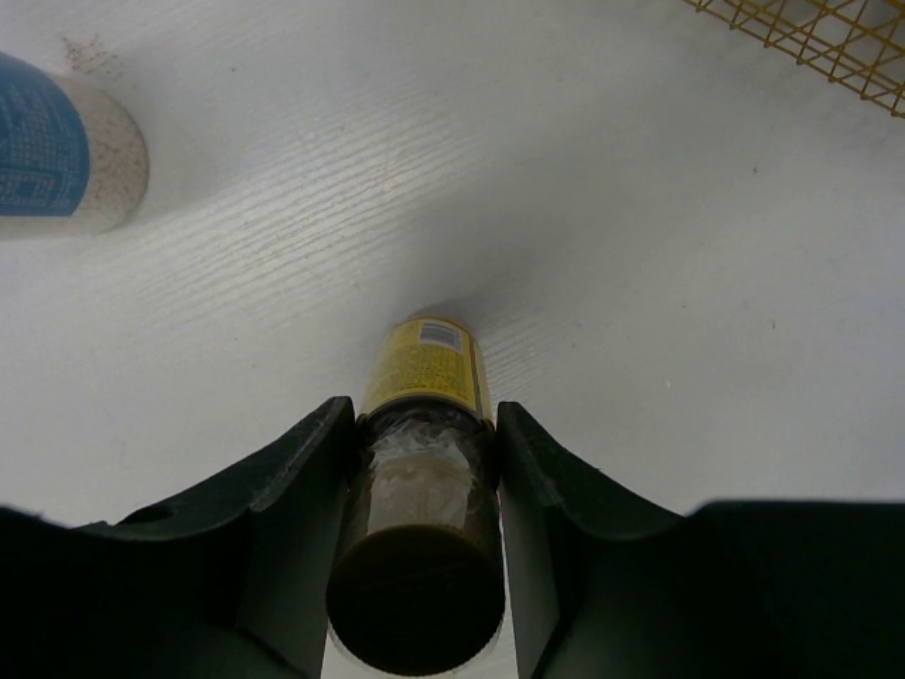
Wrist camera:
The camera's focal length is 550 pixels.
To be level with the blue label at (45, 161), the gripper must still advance 6.3 centimeters.
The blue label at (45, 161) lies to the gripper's left.
